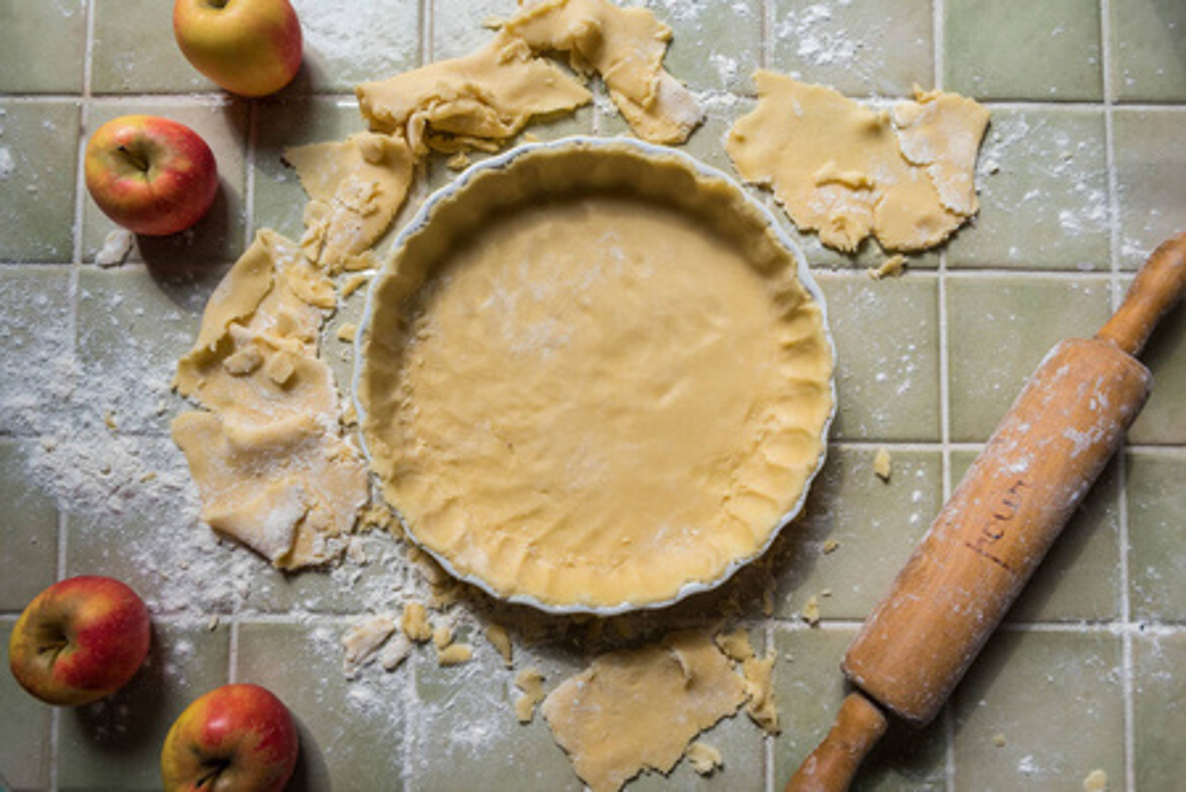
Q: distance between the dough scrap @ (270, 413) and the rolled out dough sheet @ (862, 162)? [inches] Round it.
The distance from the dough scrap @ (270, 413) to the rolled out dough sheet @ (862, 162) is 15 in.

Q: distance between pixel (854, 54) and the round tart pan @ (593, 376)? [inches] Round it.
The distance from pixel (854, 54) to the round tart pan @ (593, 376) is 10 in.

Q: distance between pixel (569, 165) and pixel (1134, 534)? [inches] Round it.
The distance from pixel (569, 165) to pixel (1134, 534) is 15 in.

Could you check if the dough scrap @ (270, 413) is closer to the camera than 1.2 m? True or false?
True

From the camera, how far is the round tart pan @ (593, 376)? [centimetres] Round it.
Looking through the camera, the round tart pan @ (593, 376) is about 79 cm away.

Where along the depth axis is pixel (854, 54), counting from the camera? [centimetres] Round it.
Along the camera's viewing axis, pixel (854, 54) is 81 cm out.

